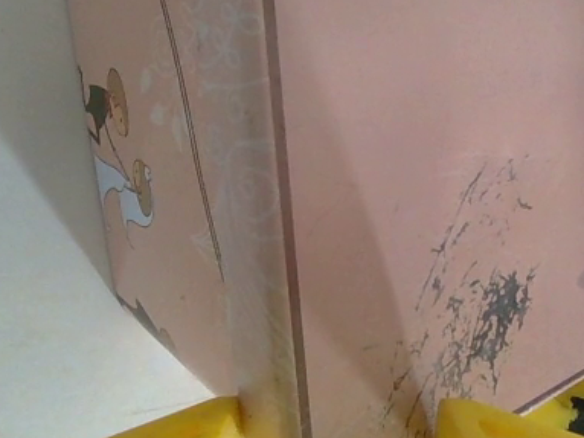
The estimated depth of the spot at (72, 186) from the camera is 6 inches.
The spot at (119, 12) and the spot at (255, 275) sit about 2 inches from each other.
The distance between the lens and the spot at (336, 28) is 3 inches.
